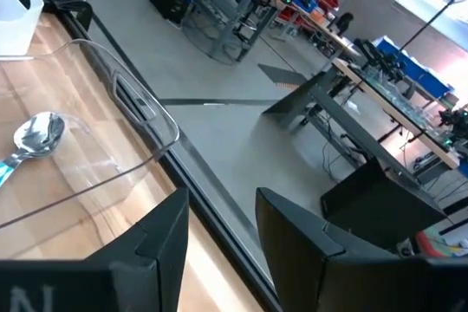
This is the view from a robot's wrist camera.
(1) Which side of the spoon located at (36, 137) is its near side to the gripper, right or left, as the camera sees it?
Solution: right
(2) Would you need to subtract from the spoon located at (36, 137)'s x-coordinate to reach the centre's x?
Solution: no
